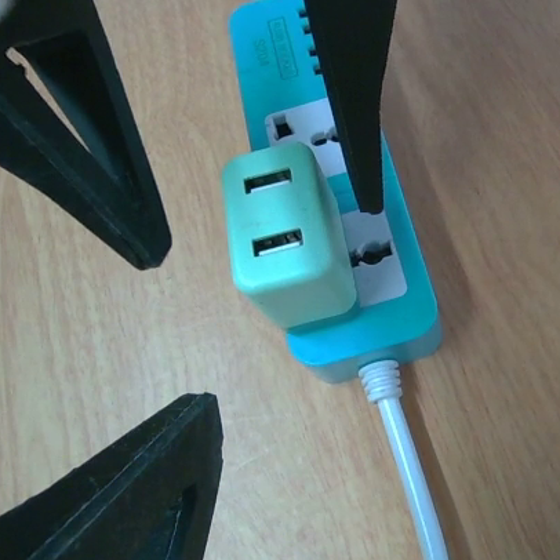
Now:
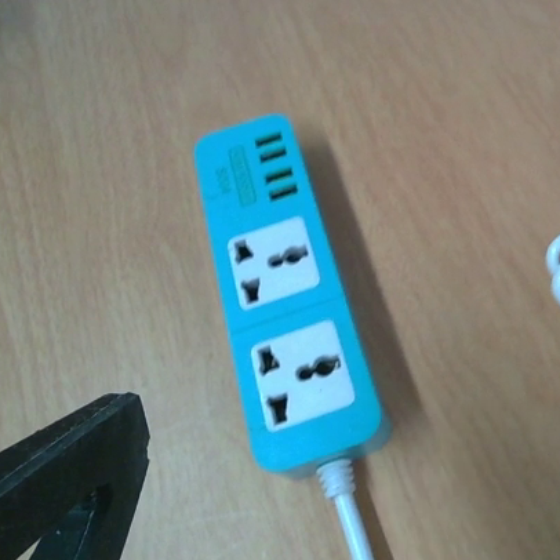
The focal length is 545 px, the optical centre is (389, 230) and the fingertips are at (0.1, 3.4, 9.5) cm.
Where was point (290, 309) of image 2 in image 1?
[334, 192]
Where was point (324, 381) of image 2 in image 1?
[372, 270]
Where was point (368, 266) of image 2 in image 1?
[422, 159]
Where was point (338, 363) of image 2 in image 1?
[389, 253]
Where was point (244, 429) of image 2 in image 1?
[278, 330]
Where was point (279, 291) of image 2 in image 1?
[323, 172]
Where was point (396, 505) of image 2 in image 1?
[449, 415]
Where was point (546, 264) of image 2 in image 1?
out of view
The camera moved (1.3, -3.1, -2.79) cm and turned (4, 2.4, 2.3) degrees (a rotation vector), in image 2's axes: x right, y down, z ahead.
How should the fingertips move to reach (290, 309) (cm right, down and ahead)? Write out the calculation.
Match in image 1: (334, 192)
Lens distortion: small
With the camera's turn undone = (334, 192) rotated by (-4, -2.4, -2.3) degrees = (310, 233)
Parallax in y = 233 - 309 = -76 px
Pixels from centre = 233 - 230 = 3 px
Depth = (focal length · move down - pixels from centre · move ahead) / parallax = (545 · (-3.1) - 3 · (-2.79)) / (-76) = (-1689.5 - (-8.37)) / (-76) = -1681.13 / (-76) = 22.1 cm
Right of the camera = (x - centre x) · depth / focal length = (290 - 389) · 22.1 / 545 = -4.0 cm
Down from the camera = (y - centre y) · depth / focal length = (309 - 230) · 22.1 / 545 = 3.2 cm
From the fingertips = (right, down, depth) - fingertips = (-4.0, 3.2, 22.1) - (0.1, 3.4, 9.5) = (-4.1, -0.2, 12.6) cm
Between the fingers? no
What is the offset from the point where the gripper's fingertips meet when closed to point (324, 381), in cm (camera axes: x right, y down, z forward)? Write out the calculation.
Match in image 1: (372, 270)
Lens distortion: small
With the camera's turn undone = (372, 270) rotated by (-4, -2.4, -2.3) degrees = (351, 310)
Parallax in y = 310 - 381 = -71 px
Pixels from centre = 310 - 230 = 80 px
Depth = (focal length · move down - pixels from centre · move ahead) / parallax = (545 · (-3.1) - 80 · (-2.79)) / (-71) = (-1689.5 - (-223.2)) / (-71) = -1466.3 / (-71) = 20.7 cm
Right of the camera = (x - centre x) · depth / focal length = (324 - 389) · 20.7 / 545 = -2.5 cm
Down from the camera = (y - centre y) · depth / focal length = (381 - 230) · 20.7 / 545 = 5.7 cm
From the fingertips = (right, down, depth) - fingertips = (-2.5, 5.7, 20.7) - (0.1, 3.4, 9.5) = (-2.6, 2.3, 11.2) cm
Between the fingers? no
